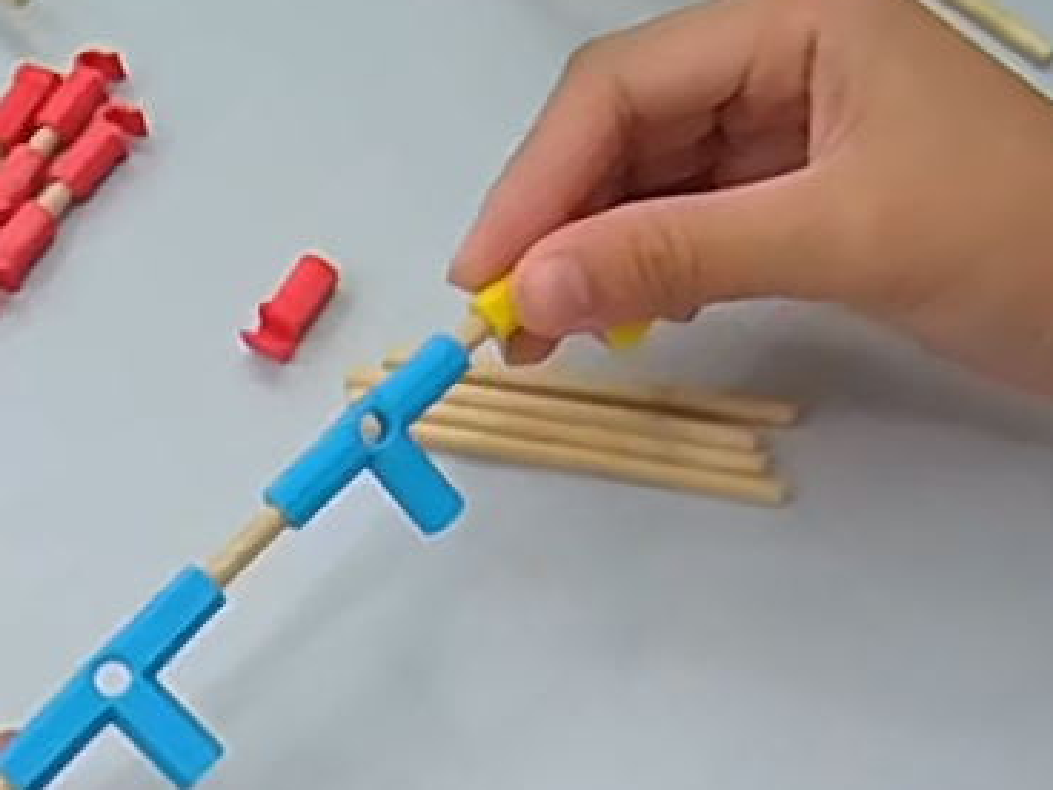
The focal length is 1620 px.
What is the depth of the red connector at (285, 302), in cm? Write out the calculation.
Edges: (325, 257), (258, 356)
Actual size ~ 2.6 cm
Size in the image = sqrt((325 - 258)**2 + (356 - 257)**2) = 120 px
Distance = focal length * actual size / size in the image = 1620 * 2.6 / 120 = 35.1 cm
